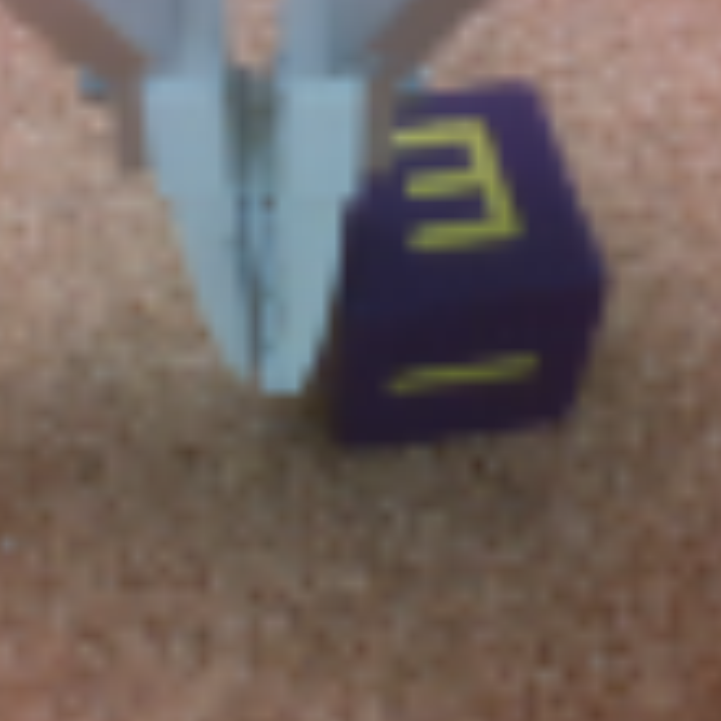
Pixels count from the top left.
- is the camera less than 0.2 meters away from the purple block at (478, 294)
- no
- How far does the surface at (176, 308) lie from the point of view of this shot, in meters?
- It's roughly 0.206 meters from the lens.
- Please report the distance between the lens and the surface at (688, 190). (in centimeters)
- Estimated at 22.2 centimeters.
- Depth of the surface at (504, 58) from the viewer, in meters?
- 0.238 meters, roughly.
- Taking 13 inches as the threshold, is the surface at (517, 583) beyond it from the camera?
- no
